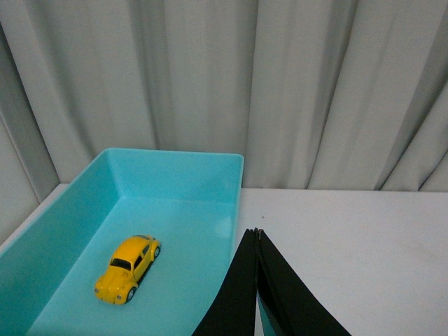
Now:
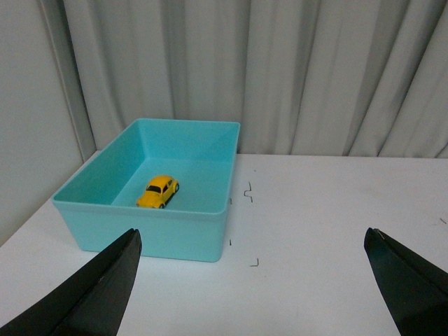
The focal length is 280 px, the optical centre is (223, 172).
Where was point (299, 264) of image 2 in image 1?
hidden
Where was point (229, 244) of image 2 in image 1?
hidden
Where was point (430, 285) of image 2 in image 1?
on the gripper
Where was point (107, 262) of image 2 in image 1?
on the gripper
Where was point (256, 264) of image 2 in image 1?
hidden
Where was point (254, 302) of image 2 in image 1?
out of view
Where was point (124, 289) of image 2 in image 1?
on the gripper
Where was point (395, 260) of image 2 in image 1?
on the gripper
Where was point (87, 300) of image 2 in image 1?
on the gripper
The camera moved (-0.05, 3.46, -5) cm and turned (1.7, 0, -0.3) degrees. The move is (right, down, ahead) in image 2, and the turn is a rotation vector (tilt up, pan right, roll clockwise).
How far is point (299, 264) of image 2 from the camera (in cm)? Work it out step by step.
In image 1: hidden, so can't triangulate
Depth by eye ≈ 41.1 cm
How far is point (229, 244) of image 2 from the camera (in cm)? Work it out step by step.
In image 1: hidden, so can't triangulate
Depth by eye ≈ 44.3 cm
